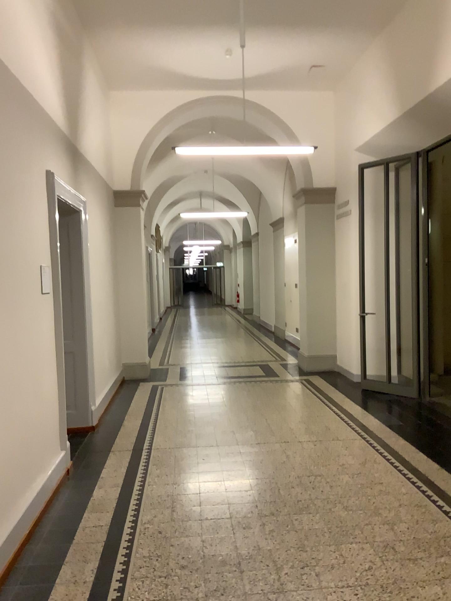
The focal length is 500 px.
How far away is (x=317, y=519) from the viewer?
3254 mm

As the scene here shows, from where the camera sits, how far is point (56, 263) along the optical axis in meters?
3.90

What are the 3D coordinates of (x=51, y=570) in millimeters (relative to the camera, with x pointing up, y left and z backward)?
(-1531, 956, -2748)

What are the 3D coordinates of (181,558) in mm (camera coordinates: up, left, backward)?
(-1517, 250, -2844)

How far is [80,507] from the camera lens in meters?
3.46

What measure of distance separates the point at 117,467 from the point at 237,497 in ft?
3.81

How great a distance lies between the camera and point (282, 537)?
3041 millimetres

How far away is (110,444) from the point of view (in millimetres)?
4766

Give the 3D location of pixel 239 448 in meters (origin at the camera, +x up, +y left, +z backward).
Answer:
(-1.41, -0.14, -4.55)

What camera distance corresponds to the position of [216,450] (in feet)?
14.8

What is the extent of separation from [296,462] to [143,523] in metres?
1.48

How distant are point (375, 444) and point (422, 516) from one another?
1.31 metres

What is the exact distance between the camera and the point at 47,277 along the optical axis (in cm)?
362

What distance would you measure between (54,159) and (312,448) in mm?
3366

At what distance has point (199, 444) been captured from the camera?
4691 mm

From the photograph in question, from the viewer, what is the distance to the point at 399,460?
4.18 metres
